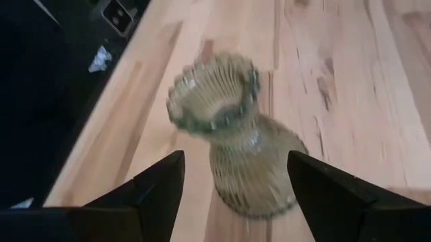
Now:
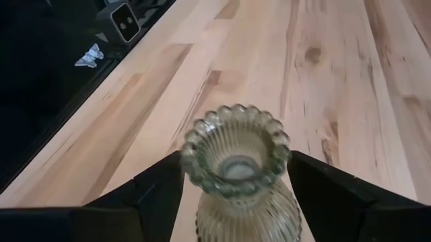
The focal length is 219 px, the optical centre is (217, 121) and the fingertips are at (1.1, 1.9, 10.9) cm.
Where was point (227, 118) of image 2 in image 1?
[204, 71]
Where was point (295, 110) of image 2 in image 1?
[289, 57]
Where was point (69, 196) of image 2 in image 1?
[102, 182]
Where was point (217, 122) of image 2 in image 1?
[196, 77]
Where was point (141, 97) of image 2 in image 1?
[145, 83]
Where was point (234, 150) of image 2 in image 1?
[221, 100]
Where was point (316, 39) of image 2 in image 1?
out of view
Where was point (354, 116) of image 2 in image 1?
[350, 49]
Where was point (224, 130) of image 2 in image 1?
[205, 84]
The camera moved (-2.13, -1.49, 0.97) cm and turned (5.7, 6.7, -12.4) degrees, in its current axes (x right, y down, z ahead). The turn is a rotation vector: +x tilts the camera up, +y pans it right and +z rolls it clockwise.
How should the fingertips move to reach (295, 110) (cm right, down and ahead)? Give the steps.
In image 1: (289, 57)
Lens distortion: small
With the camera's turn undone = (289, 57) rotated by (-5.7, -6.7, 12.4) degrees = (270, 95)
Parallax in x = 270 - 295 = -25 px
Pixels from centre = 270 - 217 = 53 px
Depth = (focal length · move right - pixels from centre · move ahead) / parallax = (219 · (-2.13) - 53 · 0.97) / (-25) = (-466.47 - 51.41) / (-25) = -517.88 / (-25) = 20.7 cm
Right of the camera = (x - centre x) · depth / focal length = (295 - 217) · 20.7 / 219 = 7.4 cm
Down from the camera = (y - centre y) · depth / focal length = (110 - 121) · 20.7 / 219 = -1.0 cm
From the fingertips = (right, down, depth) - fingertips = (7.4, -1.0, 20.7) - (1.1, 1.9, 10.9) = (6.3, -2.9, 9.8) cm
Is that point where the fingertips would close? no
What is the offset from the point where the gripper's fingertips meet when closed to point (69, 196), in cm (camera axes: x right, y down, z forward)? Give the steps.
In image 1: (102, 182)
Lens distortion: small, but the point shifts too little to triangulate reliably
Depth by eye ≈ 18.4 cm
Right of the camera ≈ -12.6 cm
Down from the camera ≈ 6.4 cm
From the fingertips = (right, down, depth) - fingertips = (-12.6, 6.4, 18.4) - (1.1, 1.9, 10.9) = (-13.7, 4.5, 7.5) cm
Is that point where the fingertips would close? no
